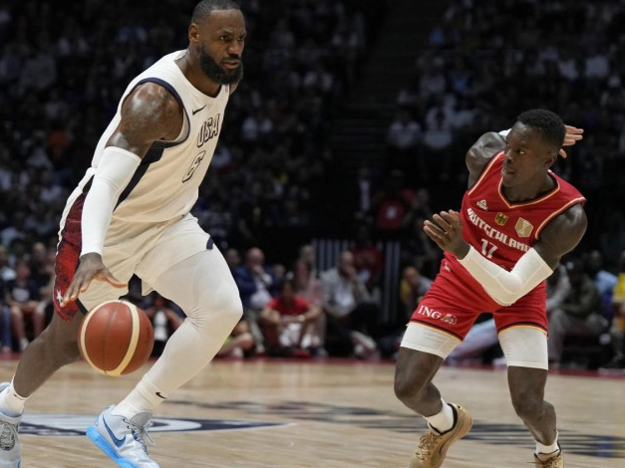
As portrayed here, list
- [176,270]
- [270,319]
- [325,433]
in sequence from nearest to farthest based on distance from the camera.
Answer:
1. [176,270]
2. [325,433]
3. [270,319]

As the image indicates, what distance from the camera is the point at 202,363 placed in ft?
17.6

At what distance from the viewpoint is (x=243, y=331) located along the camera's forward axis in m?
15.7

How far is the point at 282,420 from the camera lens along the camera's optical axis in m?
8.39

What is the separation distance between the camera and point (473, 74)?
64.6 feet

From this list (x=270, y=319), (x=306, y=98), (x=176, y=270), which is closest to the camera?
(x=176, y=270)

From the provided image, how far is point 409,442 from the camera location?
7328mm

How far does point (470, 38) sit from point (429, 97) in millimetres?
1766

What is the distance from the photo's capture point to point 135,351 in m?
4.90

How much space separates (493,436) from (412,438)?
58 centimetres

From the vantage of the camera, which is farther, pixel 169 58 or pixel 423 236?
pixel 423 236

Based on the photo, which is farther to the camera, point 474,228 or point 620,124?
point 620,124

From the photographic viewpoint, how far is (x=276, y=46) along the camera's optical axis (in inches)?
870

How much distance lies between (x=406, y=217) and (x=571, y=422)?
27.9 ft

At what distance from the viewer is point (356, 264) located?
17.1m

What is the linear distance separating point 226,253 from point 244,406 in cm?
734

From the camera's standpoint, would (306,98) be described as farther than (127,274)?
Yes

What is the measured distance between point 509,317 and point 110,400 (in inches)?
179

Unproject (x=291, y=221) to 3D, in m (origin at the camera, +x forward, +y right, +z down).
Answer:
(18.33, -0.31, -0.18)

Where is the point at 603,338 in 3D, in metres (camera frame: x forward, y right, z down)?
(14.86, 3.46, 1.24)

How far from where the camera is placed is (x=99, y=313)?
4921 millimetres

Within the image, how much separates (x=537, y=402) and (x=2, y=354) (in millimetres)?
10848

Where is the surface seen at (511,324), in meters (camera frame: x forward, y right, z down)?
(5.75, 0.92, 0.42)
